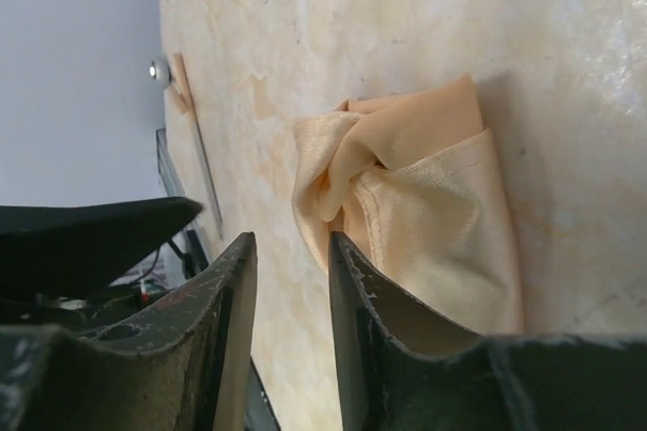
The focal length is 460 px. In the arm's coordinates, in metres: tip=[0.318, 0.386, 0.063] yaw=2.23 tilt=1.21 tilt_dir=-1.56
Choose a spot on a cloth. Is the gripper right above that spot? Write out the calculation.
Cloth: pixel (397, 174)
Spot straight below the gripper: (409, 220)
Error right in the image ≈ 0.025 m (as if seen from straight overhead; perspective puts the point's pixel left of the landing spot)
Error up in the image ≈ 0.026 m
Image right, in the arm's axes = (cos(yaw), sin(yaw)) = (cos(2.23), sin(2.23)) = (-0.612, 0.790)
Image up, in the arm's axes = (-sin(yaw), cos(yaw)) = (-0.790, -0.612)
Move = error right × image right + error up × image up = 0.025 × (-0.612, 0.790) + 0.026 × (-0.790, -0.612) = (-0.036, 0.004) m
New position = tip + move = (0.318, 0.386) + (-0.036, 0.004) = (0.282, 0.390) m
Distance to move = √((-0.036)² + 0.004²) = 0.036 m
Lined up (within 0.02 m)? 0.036 ≥ 0.02, so no
